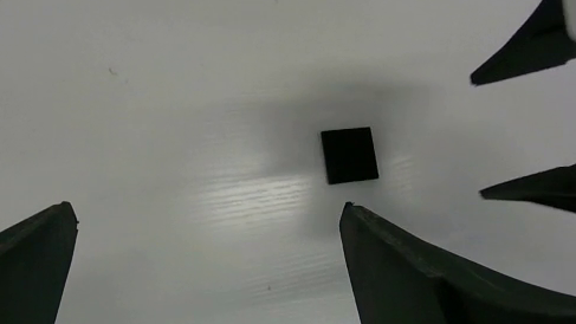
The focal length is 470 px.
Exceeds 0.8 inches in width: the brick located at (349, 155)?
Yes
camera to the brick located at (349, 155) distance pls
16.3 inches
